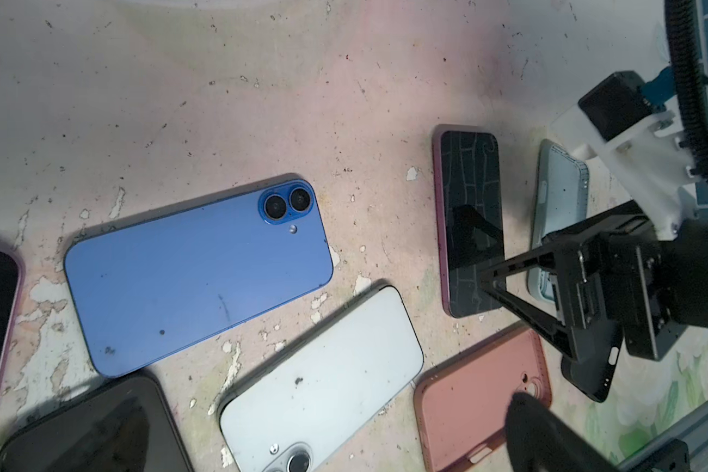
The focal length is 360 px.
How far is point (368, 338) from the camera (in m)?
0.263
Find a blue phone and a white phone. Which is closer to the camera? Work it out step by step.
Blue phone: at (200, 271), depth ≈ 21.4 cm
White phone: at (325, 386), depth ≈ 24.6 cm
Depths: 21.4 < 24.6
Closer to the camera: blue phone
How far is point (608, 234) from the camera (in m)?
0.197
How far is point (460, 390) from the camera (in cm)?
30.4
